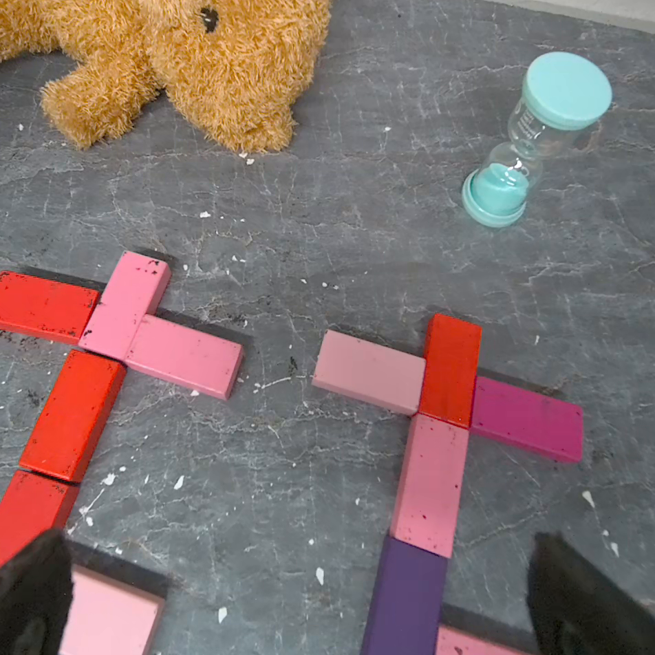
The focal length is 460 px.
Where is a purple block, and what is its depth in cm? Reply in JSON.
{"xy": [403, 613], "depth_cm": 21.6}
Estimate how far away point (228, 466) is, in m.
0.252
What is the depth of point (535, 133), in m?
0.253
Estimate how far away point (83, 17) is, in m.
0.305
